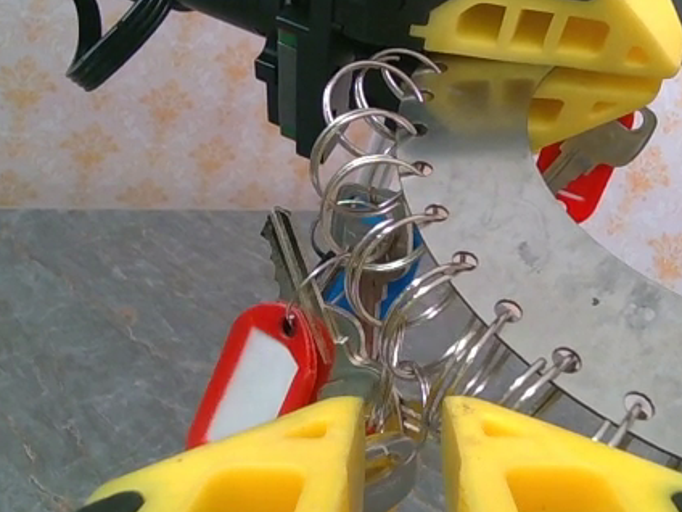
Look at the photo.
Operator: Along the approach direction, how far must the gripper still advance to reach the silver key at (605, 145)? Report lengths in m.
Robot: Close to 0.103 m.
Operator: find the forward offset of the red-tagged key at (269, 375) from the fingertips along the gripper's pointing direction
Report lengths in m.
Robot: Estimated 0.027 m.
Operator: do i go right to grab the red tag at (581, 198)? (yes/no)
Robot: Yes.
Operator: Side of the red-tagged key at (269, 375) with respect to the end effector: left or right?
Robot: Hmm, left.
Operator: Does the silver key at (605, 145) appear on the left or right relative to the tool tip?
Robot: Confirmed: right.
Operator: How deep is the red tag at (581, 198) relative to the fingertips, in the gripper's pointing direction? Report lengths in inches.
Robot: Close to 4.2 in.
